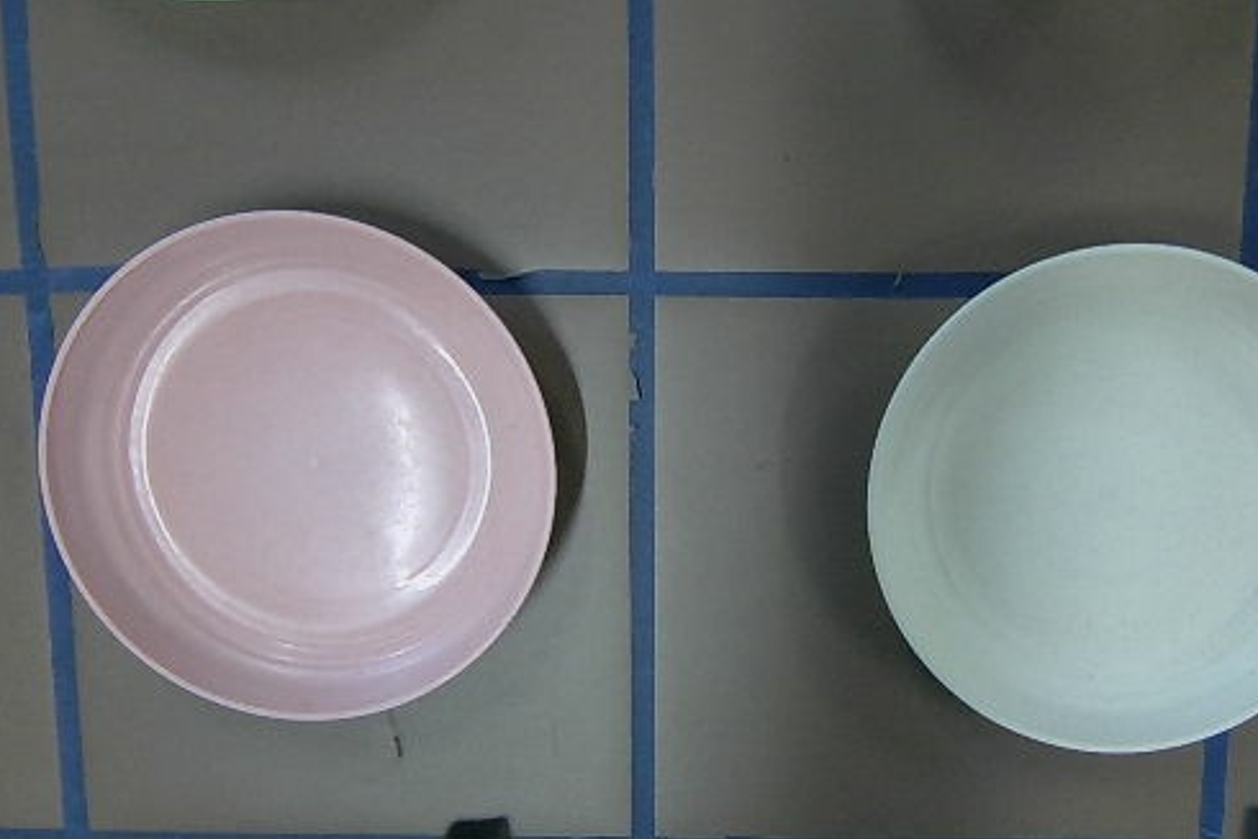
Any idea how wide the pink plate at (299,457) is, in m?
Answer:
About 0.208 m, judging by the image.
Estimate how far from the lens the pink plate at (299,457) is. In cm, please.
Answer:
The depth is 48.9 cm.
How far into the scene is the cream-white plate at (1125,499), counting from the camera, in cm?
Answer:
Depth: 48.4 cm.
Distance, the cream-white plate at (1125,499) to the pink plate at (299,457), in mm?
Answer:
Just about 339 mm.
